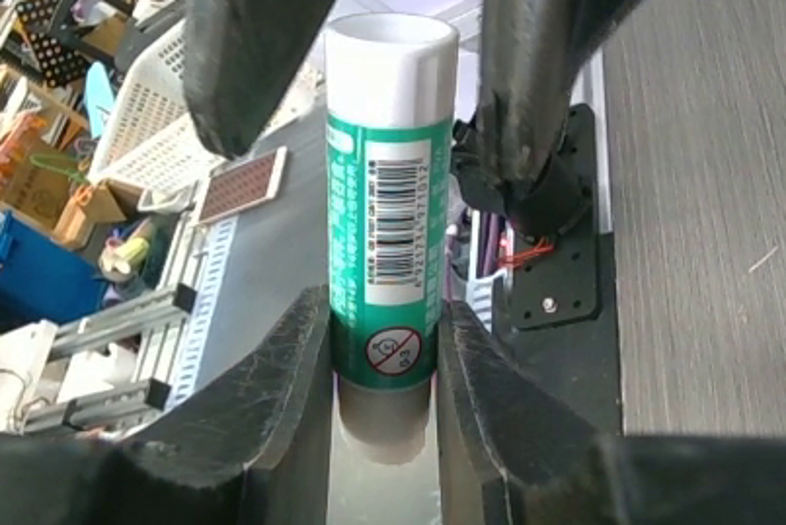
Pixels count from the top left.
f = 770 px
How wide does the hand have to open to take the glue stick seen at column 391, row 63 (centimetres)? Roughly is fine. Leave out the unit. 2
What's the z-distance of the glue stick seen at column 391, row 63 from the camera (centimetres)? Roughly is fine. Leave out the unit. 10
